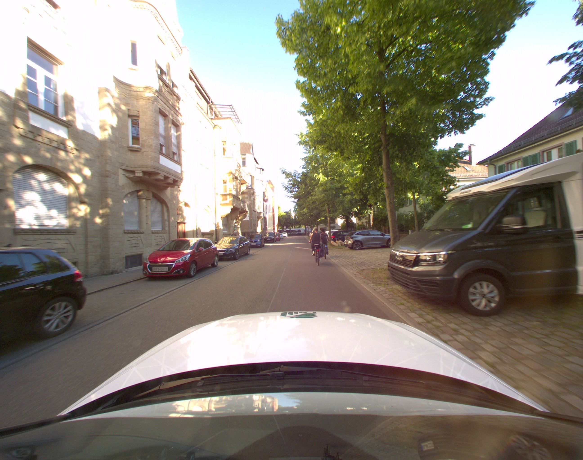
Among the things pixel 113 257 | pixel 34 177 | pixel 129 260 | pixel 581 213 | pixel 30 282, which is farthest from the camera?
pixel 129 260

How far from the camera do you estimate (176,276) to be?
25.2ft

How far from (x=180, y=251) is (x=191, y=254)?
51 cm

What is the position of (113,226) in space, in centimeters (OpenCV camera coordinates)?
(-732, -10, 878)

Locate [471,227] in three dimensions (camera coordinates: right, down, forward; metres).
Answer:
(3.08, -0.02, 3.83)

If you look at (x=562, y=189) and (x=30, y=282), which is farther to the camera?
(x=562, y=189)

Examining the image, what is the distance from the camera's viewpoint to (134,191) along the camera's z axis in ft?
32.7

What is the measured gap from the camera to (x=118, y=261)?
29.5 ft

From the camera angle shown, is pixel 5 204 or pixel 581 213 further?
pixel 5 204

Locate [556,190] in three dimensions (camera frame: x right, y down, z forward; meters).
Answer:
(4.42, -0.64, 3.70)

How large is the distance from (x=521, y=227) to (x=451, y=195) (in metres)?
1.70

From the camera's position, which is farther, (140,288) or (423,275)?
(140,288)

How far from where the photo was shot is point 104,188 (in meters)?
8.60

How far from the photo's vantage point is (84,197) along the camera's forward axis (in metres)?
7.93

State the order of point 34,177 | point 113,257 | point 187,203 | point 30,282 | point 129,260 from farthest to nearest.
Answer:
point 187,203 → point 129,260 → point 113,257 → point 34,177 → point 30,282

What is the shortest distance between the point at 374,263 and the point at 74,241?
11375 mm

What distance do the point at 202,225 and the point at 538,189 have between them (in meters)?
18.7

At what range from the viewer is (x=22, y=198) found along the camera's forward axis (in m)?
6.40

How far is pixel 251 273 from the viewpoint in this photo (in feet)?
28.5

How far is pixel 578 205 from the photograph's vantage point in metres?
3.55

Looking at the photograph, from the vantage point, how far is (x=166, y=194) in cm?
1240

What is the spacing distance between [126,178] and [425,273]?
11.6 meters

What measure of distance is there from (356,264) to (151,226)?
10.6m
